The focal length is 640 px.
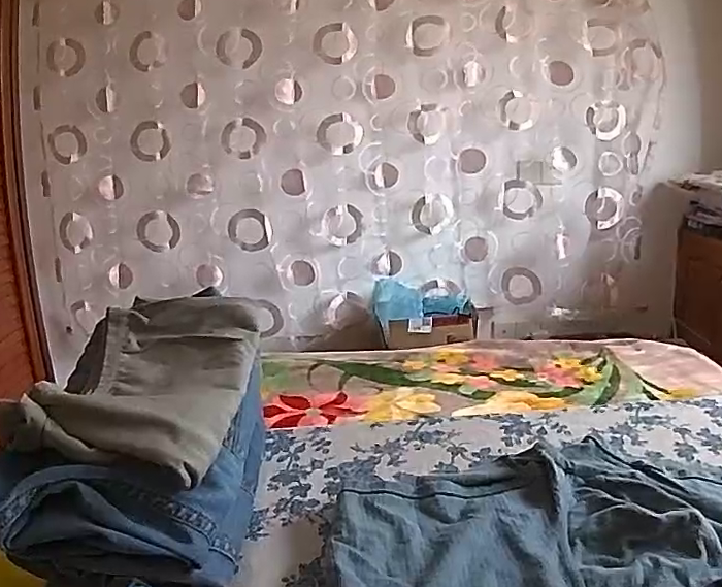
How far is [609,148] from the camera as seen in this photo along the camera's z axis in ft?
7.033

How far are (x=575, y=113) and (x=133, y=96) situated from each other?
152.2cm

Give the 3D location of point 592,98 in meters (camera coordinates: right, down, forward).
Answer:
(0.796, -0.723, 2.103)

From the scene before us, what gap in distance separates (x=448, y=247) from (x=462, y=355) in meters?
0.743

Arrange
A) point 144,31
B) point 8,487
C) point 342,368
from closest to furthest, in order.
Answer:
point 8,487, point 342,368, point 144,31

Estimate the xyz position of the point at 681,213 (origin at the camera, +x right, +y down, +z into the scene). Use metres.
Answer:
(1.191, -0.346, 2.194)

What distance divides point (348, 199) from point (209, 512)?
1867 millimetres

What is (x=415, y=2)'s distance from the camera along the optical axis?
202.4 centimetres

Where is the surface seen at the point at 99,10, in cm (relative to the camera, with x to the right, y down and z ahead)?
(-92.7, -103.1, 197.5)

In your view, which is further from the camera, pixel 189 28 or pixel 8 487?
pixel 189 28

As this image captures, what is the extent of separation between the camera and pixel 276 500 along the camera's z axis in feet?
1.556

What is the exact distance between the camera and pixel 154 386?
0.440 m

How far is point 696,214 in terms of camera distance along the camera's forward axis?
2140 mm

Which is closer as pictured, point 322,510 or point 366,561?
point 366,561

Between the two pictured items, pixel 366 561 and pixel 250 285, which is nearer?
pixel 366 561

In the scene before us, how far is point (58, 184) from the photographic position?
2.101m

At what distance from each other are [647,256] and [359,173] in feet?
3.599

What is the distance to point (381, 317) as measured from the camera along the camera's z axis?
6.983 ft

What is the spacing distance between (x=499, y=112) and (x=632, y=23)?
62.9 cm

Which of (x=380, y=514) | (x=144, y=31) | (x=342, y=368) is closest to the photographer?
(x=380, y=514)

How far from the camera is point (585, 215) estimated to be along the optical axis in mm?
2195

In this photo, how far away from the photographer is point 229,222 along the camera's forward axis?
2.162 meters

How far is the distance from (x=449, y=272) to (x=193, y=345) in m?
1.811
